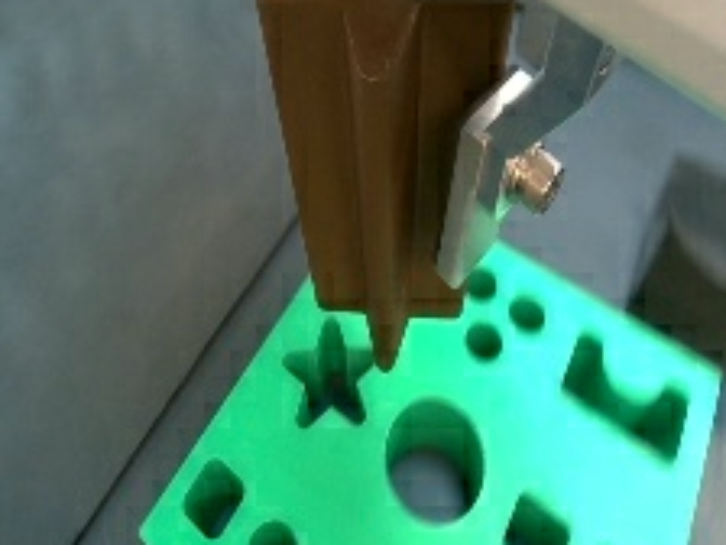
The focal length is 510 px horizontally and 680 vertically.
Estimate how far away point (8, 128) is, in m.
0.285
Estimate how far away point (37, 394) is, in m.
0.289
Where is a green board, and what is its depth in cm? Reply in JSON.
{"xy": [575, 433], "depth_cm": 27.0}
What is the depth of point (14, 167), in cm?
28.6
